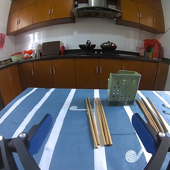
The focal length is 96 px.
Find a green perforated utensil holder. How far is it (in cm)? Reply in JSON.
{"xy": [123, 88], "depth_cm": 38.0}
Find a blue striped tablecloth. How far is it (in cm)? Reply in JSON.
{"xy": [65, 157], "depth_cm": 18.1}
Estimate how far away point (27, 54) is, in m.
1.69
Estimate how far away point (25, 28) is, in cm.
132.6
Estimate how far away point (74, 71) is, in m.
1.51
